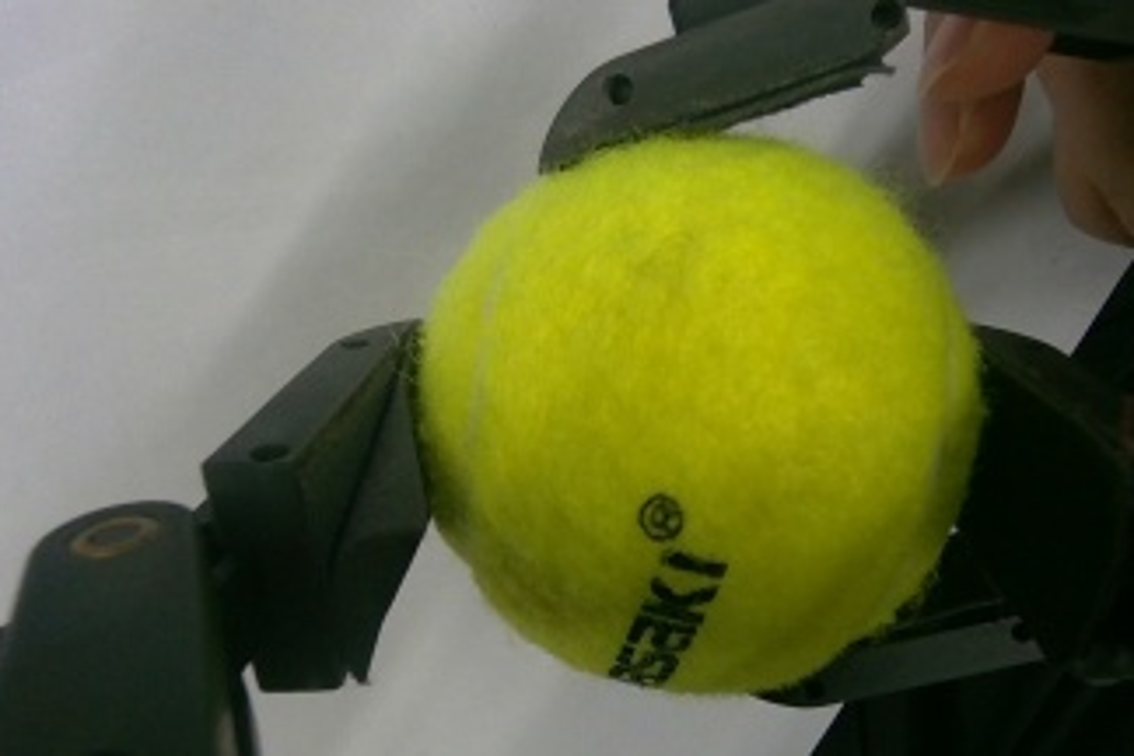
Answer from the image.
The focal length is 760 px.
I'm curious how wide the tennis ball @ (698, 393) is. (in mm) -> 67mm.
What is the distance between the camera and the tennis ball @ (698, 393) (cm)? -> 7.5cm.
